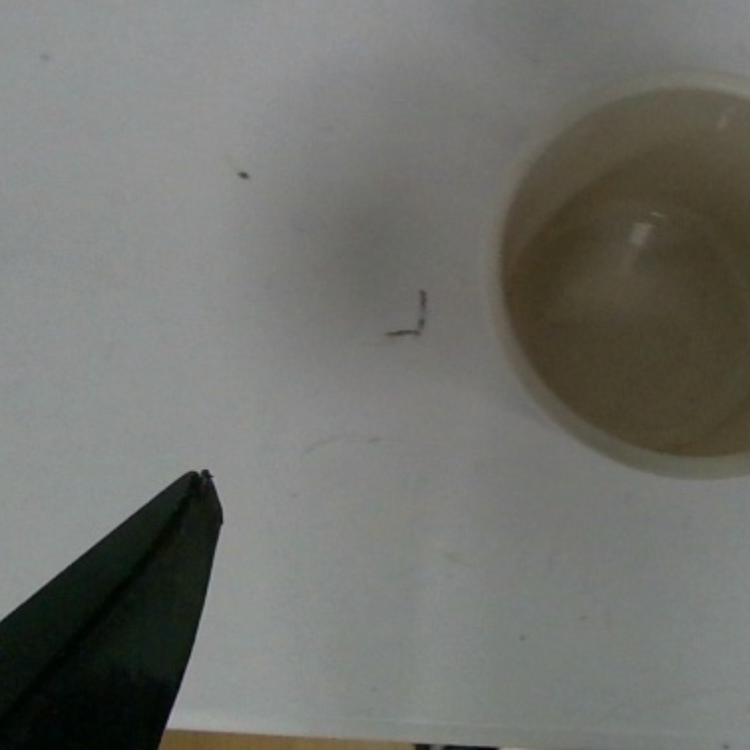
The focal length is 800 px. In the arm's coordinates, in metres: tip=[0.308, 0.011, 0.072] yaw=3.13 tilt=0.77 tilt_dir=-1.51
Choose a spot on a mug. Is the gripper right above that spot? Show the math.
Mug: pixel (699, 279)
Where the gripper would land: (507, 496)
Offset right in the picture: about 0.062 m
Offset up in the picture: about 0.070 m
Picture right, in the arm's axes = (cos(yaw), sin(yaw)) = (cos(3.13), sin(3.13)) = (-1.000, 0.012)
Picture up, in the arm's axes = (-sin(yaw), cos(yaw)) = (-0.012, -1.000)
Move = offset right * picture right + offset up * picture up = 0.062 * (-1.000, 0.012) + 0.070 * (-0.012, -1.000) = (-0.063, -0.069) m
Target = tip + move = (0.308, 0.011) + (-0.063, -0.069) = (0.245, -0.058) m
Length of the move = sqrt((-0.063)^2 + (-0.069)^2) = 0.093 m
Lined up (within 0.02 m)? 0.093 >= 0.02, so no
